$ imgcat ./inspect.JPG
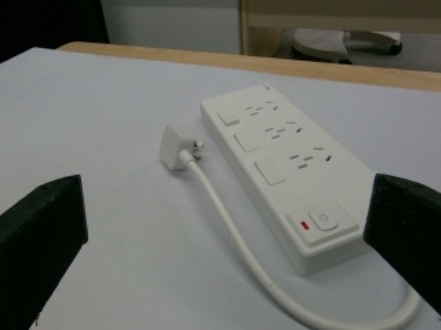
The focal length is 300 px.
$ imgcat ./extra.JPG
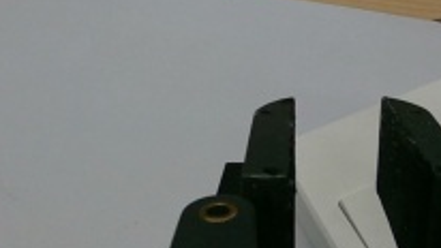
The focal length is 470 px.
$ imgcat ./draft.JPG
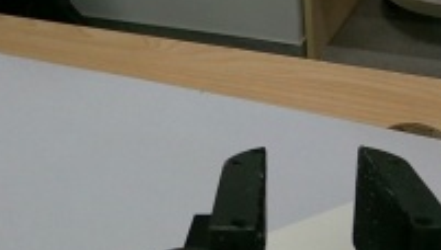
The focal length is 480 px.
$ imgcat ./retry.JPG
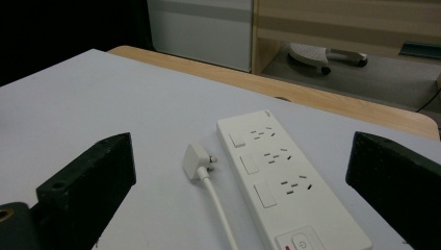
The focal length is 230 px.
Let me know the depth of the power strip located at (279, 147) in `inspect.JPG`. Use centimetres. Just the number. 26.5
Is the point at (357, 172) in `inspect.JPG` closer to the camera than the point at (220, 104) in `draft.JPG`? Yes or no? Yes
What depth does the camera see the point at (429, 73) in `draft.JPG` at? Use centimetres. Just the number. 140.5
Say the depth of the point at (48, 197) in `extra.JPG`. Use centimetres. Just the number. 21.2
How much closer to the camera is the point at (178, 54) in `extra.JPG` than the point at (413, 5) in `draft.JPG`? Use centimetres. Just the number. 135.4
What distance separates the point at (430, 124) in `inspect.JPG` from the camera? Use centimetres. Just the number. 31.1
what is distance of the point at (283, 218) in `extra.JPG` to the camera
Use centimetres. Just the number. 7.6
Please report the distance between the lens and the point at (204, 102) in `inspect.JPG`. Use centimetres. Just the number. 33.6
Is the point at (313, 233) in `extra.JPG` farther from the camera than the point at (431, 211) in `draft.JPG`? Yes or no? Yes
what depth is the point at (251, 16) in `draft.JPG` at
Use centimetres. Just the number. 150.5
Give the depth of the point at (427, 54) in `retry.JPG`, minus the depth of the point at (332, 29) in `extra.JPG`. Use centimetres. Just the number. 85.1
